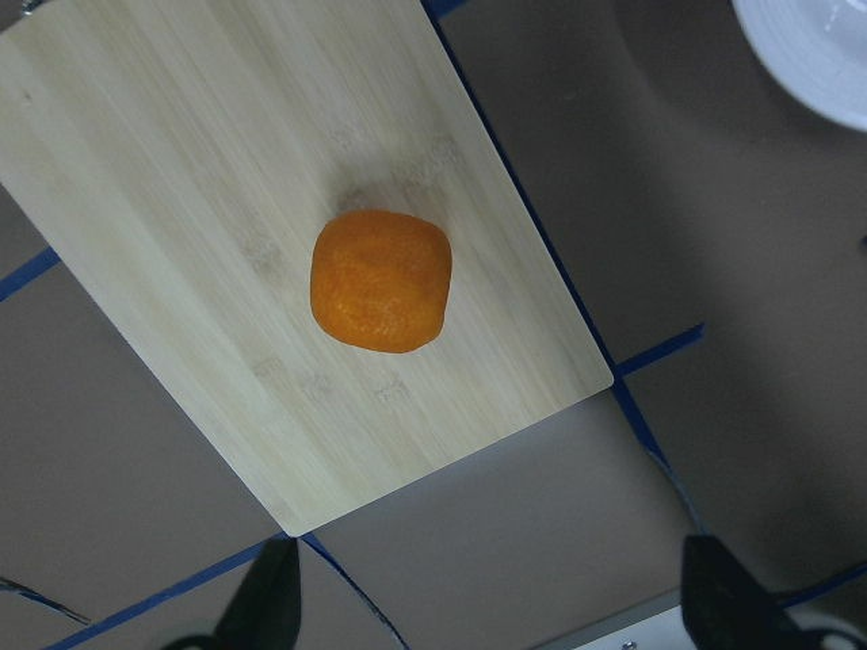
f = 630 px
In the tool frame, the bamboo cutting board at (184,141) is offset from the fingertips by 13.2 cm left, 13.0 cm up and 15.0 cm forward.
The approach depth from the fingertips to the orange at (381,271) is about 10.5 cm.
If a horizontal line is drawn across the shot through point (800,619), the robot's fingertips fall above it.
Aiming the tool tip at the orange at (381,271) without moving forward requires 3.5 cm left and 7.0 cm up.
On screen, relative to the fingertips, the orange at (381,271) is higher.
